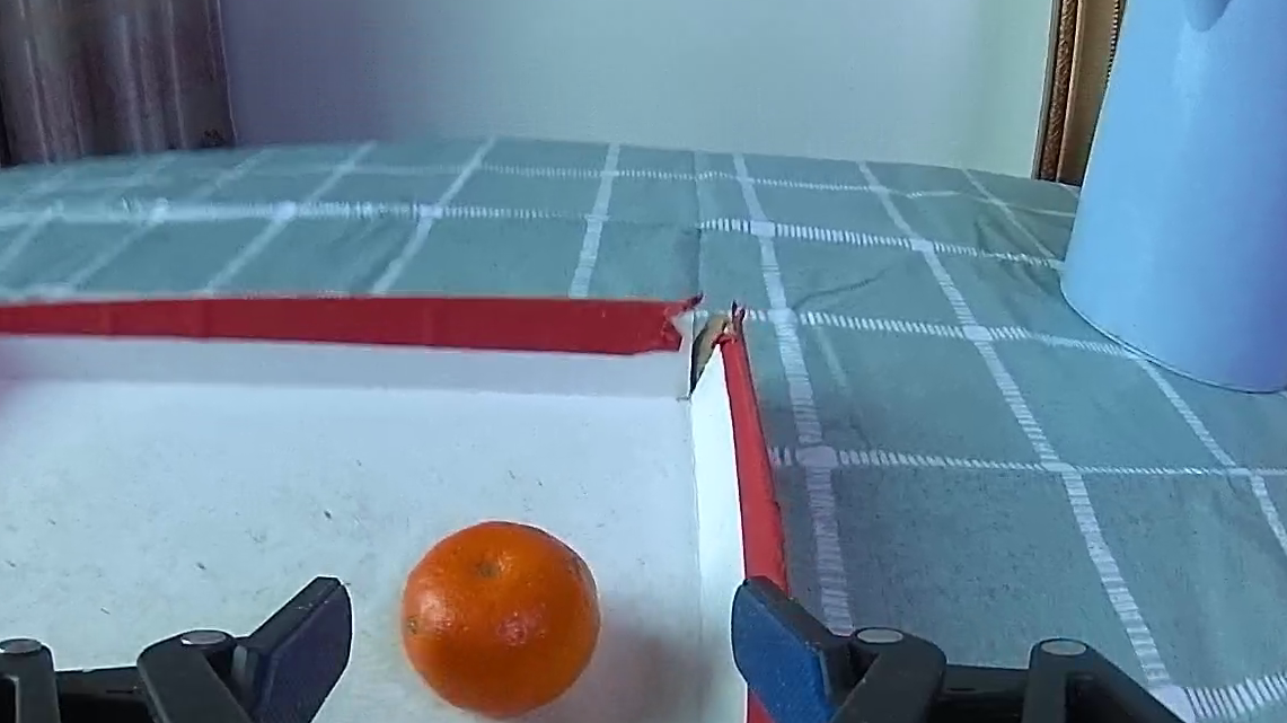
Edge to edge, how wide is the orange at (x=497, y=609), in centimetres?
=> 4.3 cm
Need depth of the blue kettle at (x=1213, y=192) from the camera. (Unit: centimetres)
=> 28.0 cm
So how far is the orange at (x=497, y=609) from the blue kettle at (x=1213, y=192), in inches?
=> 13.9 in
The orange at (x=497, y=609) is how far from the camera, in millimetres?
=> 169 mm
